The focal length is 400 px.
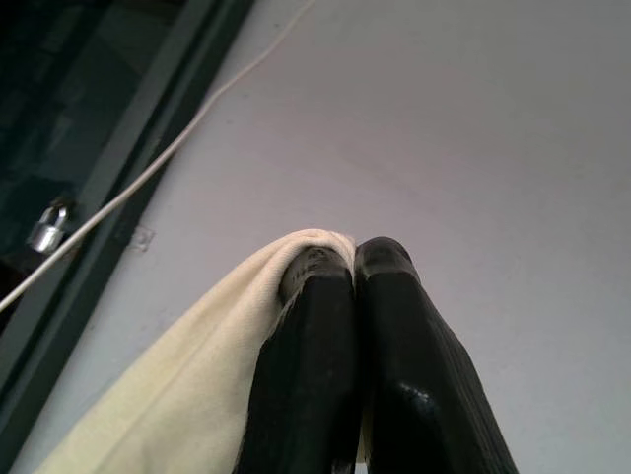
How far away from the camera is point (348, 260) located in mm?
83

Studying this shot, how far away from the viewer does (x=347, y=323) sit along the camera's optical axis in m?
0.063

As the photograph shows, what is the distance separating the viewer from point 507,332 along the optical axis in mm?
529

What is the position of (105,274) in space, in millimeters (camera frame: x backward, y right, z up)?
(-669, -349, -69)

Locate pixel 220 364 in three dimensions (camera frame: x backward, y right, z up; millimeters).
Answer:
(-84, -20, -28)

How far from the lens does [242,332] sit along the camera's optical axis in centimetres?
8.3

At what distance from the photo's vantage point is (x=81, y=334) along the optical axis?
655mm

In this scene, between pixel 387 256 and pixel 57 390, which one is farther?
pixel 57 390

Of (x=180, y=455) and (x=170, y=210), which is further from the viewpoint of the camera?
(x=170, y=210)

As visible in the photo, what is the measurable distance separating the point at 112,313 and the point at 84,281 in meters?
0.067

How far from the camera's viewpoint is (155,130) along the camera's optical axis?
28.27 inches

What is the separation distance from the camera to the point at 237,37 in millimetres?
761

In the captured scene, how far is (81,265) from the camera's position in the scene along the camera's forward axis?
25.67 inches

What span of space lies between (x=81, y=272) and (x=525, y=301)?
0.666 m

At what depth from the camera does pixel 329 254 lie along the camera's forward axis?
0.270 ft

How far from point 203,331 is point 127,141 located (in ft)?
2.335

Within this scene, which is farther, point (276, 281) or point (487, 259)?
point (487, 259)

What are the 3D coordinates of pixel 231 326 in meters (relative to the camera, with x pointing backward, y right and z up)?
(-0.084, -0.018, -0.020)

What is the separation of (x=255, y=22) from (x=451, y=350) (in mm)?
822

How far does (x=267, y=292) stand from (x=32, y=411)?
28.38 inches

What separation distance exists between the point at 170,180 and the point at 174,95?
157 millimetres
